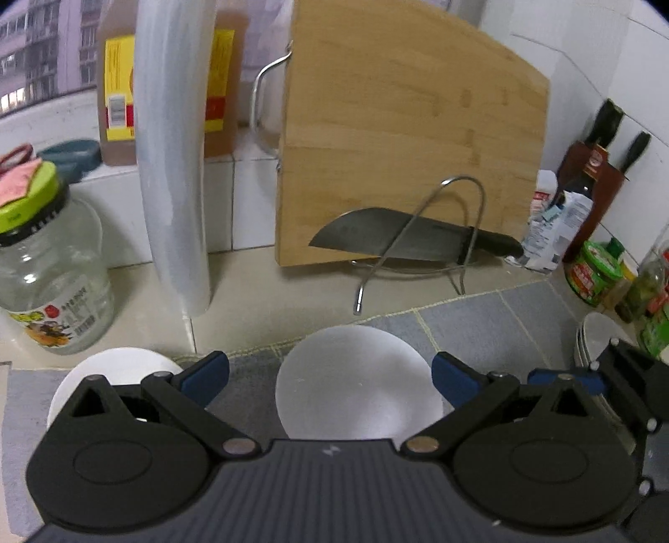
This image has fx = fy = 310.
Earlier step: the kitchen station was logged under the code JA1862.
What's the camera depth reading for the bamboo cutting board at pixel (410, 146) (millimeters)? Just the number.
249

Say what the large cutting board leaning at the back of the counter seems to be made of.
The cutting board seems to be made of wood or bamboo.

Camera distance of the cleaver at pixel (428, 240) (millimeters)? Just the number.
297

Camera-to-pixel (401, 39) range (millimeters)? Just the number.
198

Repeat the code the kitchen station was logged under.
The kitchen station was logged under the code JA1862.

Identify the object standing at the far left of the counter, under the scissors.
It is a clear jar with a green and black lid.

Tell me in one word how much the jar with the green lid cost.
Unknown

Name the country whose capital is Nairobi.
Nairobi is the capital of Kenya.

